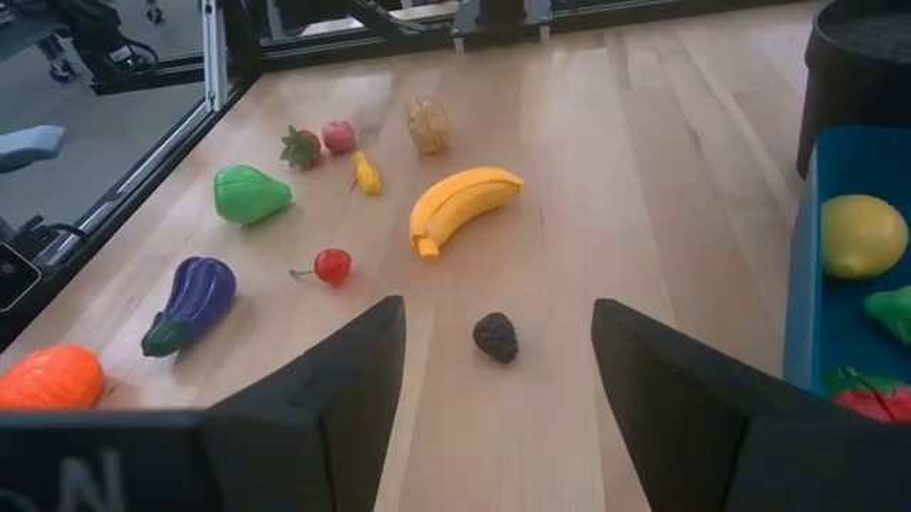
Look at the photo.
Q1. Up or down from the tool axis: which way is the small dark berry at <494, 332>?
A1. down

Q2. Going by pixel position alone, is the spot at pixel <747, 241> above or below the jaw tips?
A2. Above

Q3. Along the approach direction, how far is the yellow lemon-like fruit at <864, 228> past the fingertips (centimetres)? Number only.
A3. 12.6

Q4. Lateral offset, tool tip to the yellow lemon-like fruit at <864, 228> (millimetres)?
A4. 197 right

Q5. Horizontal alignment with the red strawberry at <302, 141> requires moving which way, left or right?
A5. left

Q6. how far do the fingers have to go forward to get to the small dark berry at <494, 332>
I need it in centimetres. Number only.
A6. 12.8

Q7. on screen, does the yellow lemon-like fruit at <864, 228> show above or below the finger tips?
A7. Above

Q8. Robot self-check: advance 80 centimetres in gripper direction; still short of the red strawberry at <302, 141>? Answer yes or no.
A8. No

